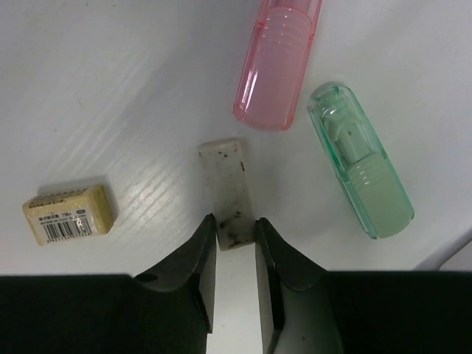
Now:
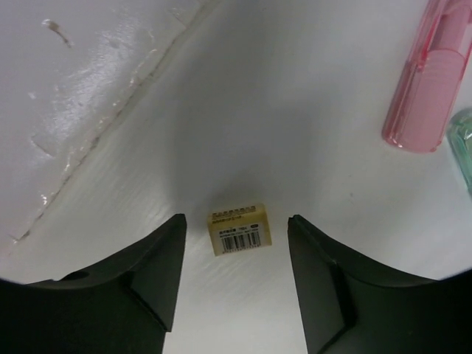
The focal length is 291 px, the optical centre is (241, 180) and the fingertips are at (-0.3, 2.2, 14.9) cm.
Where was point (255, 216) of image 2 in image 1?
[81, 200]
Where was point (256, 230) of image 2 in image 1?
[84, 216]
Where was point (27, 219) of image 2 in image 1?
out of view
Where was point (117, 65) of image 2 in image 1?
out of view
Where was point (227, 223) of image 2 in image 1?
[47, 208]
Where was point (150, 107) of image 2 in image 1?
out of view
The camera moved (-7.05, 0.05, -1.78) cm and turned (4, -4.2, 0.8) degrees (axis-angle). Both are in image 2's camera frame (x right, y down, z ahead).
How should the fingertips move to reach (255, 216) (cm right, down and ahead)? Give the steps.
Same point in image 1: (81, 200)
Lens distortion: small
Corrected for the turn = (81, 200) rotated by (-4, 4.2, -0.8) degrees = (107, 221)
Parallax in x = 107 − 255 = -148 px
Pixels from centre = 107 − 241 = -134 px
Depth = (focal length × move right − pixels from centre × move ahead) ÷ parallax = (291 × (-7.05) − (-134) × (-1.78)) ÷ (-148) = (-2051.55 − 238.52) ÷ (-148) = -2290.07 ÷ (-148) = 15.5 cm
Right of the camera = (x − centre x) × depth ÷ focal length = (255 − 241) × 15.5 ÷ 291 = 0.7 cm
Down from the camera = (y − centre y) × depth ÷ focal length = (216 − 180) × 15.5 ÷ 291 = 1.9 cm
Offset = (right, down, depth) − fingertips = (0.7, 1.9, 15.5) − (-0.3, 2.2, 14.9) = (1.0, -0.3, 0.6) cm
Between the fingers? maybe
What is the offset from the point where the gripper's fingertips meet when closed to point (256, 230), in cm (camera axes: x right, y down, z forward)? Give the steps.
Same point in image 1: (84, 216)
Lens distortion: small
Corrected for the turn = (84, 216) rotated by (-4, 4.2, -0.8) degrees = (110, 237)
Parallax in x = 110 − 256 = -146 px
Pixels from centre = 110 − 241 = -131 px
Depth = (focal length × move right − pixels from centre × move ahead) ÷ parallax = (291 × (-7.05) − (-131) × (-1.78)) ÷ (-146) = (-2051.55 − 233.18) ÷ (-146) = -2284.73 ÷ (-146) = 15.6 cm
Right of the camera = (x − centre x) × depth ÷ focal length = (256 − 241) × 15.6 ÷ 291 = 0.8 cm
Down from the camera = (y − centre y) × depth ÷ focal length = (230 − 180) × 15.6 ÷ 291 = 2.7 cm
Offset = (right, down, depth) − fingertips = (0.8, 2.7, 15.6) − (-0.3, 2.2, 14.9) = (1.1, 0.5, 0.7) cm
Between the fingers? yes
